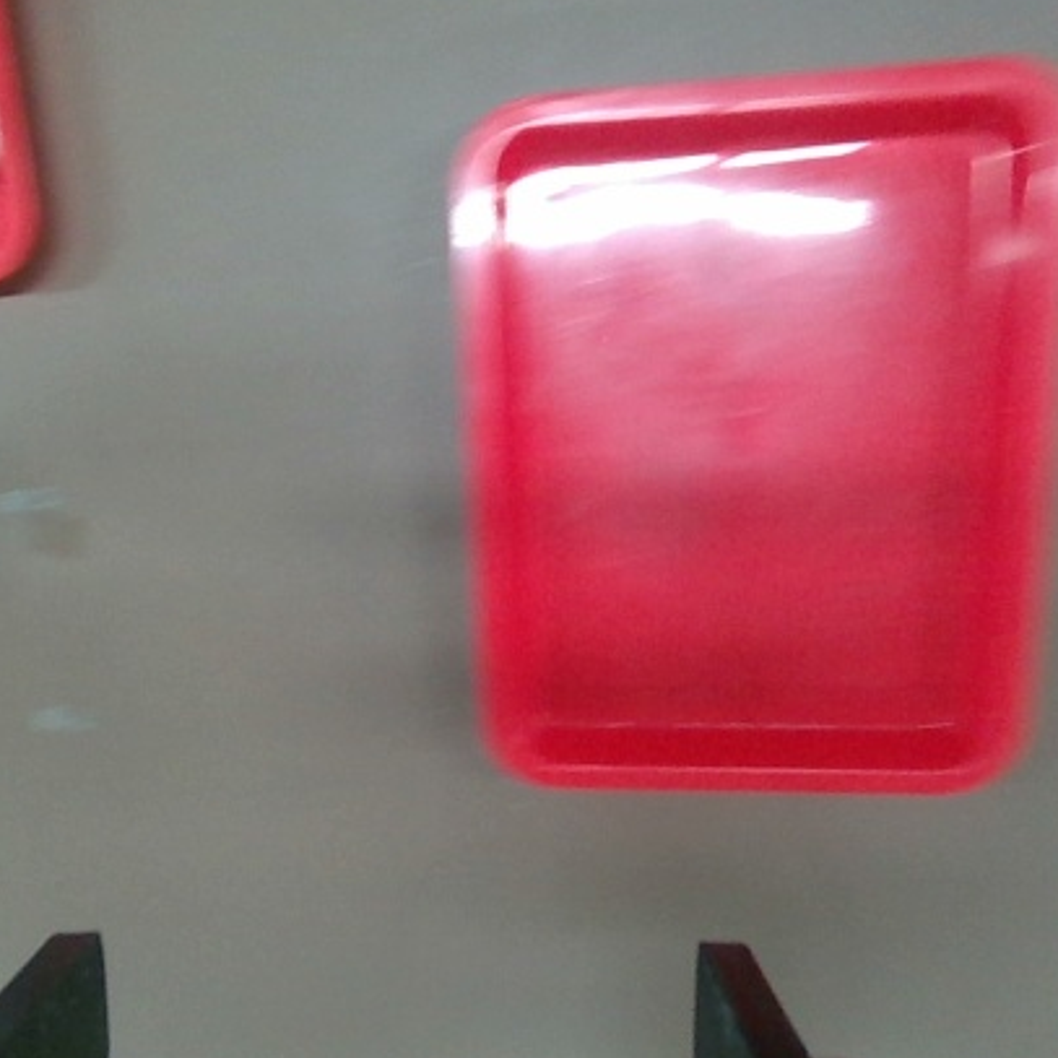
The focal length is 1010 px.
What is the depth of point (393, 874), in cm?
59.0
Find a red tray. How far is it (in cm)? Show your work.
Pixel: (768, 308)
Endpoints: (770, 81), (770, 788)
Size in the image = 788 - 81 = 707 px
Actual size ≈ 32.9 cm
Distance from the camera = focal length · actual size / size in the image = 1010 · 32.9 / 707 = 47.0 cm
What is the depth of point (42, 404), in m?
0.545
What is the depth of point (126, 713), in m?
0.588
